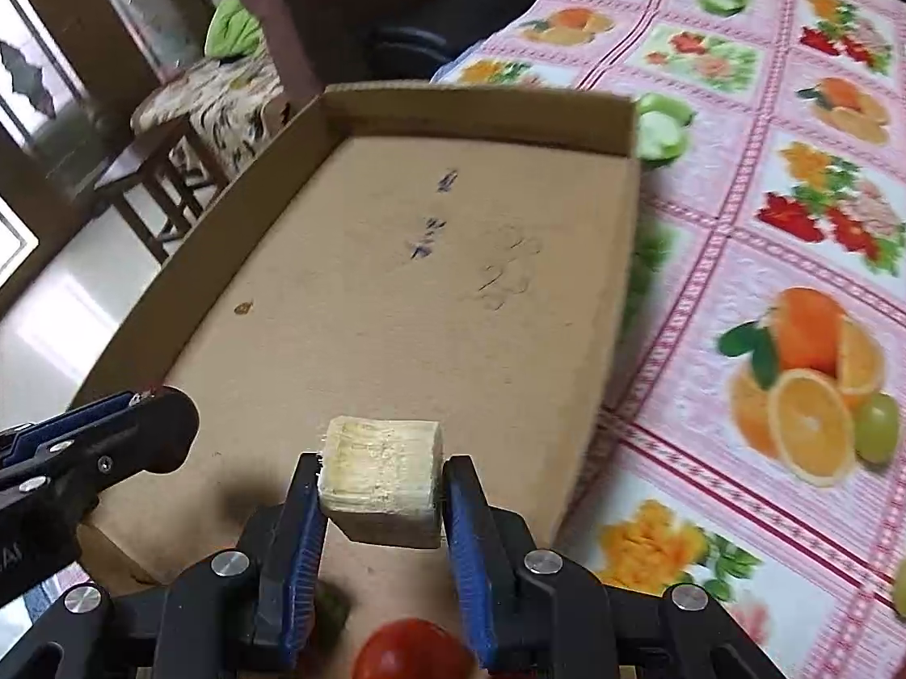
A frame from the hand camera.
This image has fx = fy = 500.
teleop here, will the pale chunk fit between the pads at 0.5 inches open? No.
Determine the distance from the tabletop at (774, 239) to the tomato at (410, 669). Measure in inches. Answer in a sentence. The tabletop and the tomato sit about 9.4 inches from each other.
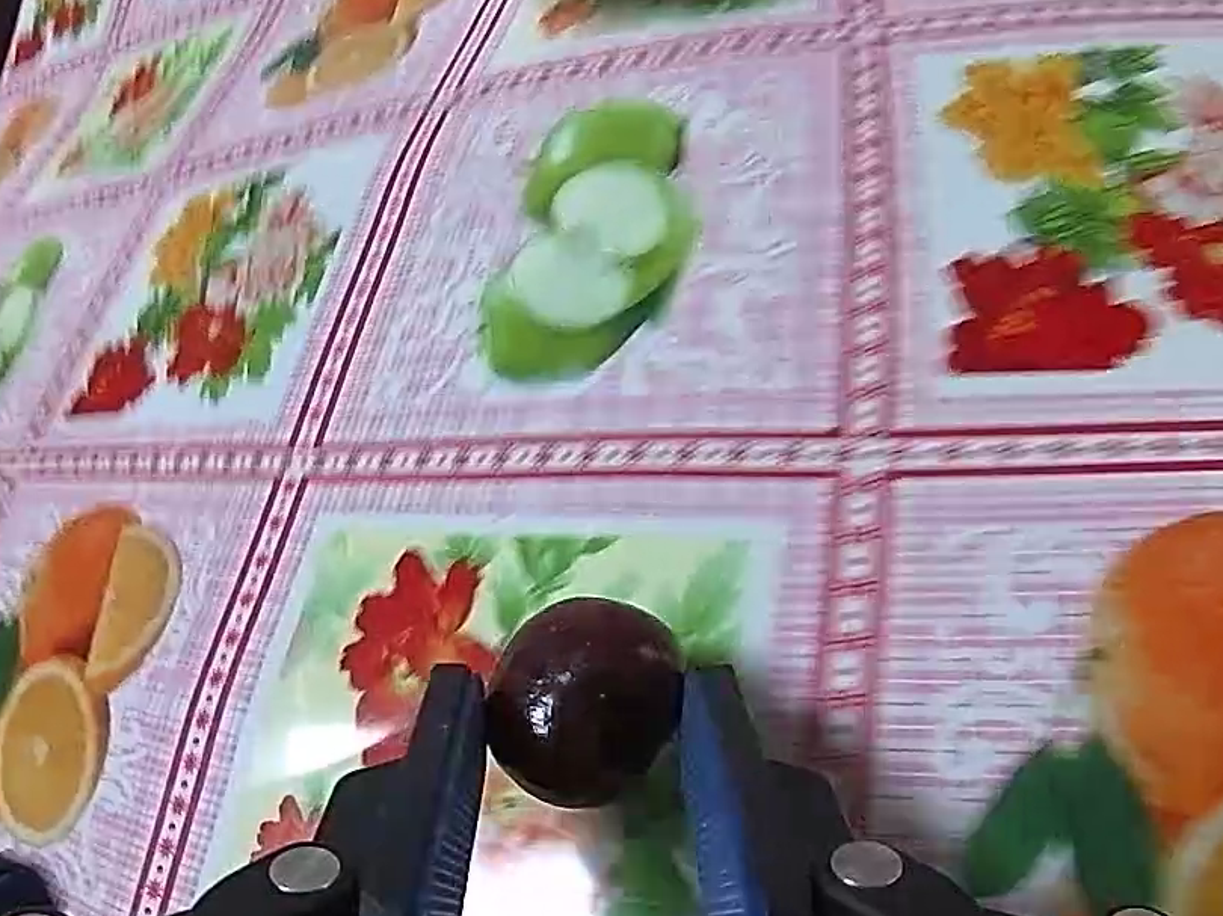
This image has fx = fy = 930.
teleop here, will the dark purple round fruit fit between the pads at 0.53 inches open? No.
